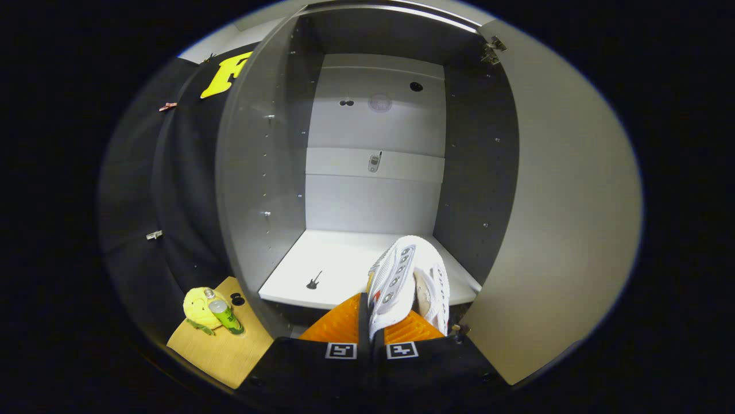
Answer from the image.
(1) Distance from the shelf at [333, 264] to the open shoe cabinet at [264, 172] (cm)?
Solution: It comes to 20.1 centimeters.
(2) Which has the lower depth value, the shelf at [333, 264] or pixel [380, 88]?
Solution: The shelf at [333, 264] is nearer the lens.
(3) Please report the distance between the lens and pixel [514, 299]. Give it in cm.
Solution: Close to 16.0 centimeters.
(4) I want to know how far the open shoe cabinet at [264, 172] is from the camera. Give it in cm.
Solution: The camera is 23.2 centimeters from the open shoe cabinet at [264, 172].
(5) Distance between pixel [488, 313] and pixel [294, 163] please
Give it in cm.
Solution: 46.2 centimeters
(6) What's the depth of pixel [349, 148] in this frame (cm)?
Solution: 42.9 centimeters or so.
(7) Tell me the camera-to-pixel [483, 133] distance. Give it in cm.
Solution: I'd estimate 26.7 centimeters.
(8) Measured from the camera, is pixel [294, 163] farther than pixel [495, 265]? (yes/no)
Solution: Yes.
